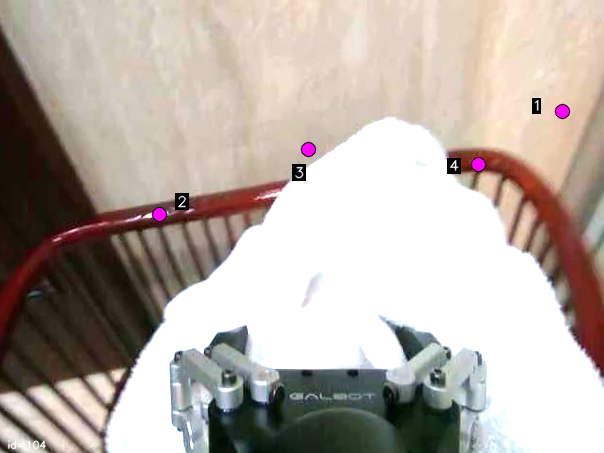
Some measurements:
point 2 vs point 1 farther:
point 1
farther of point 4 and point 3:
point 3
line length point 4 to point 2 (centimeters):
28
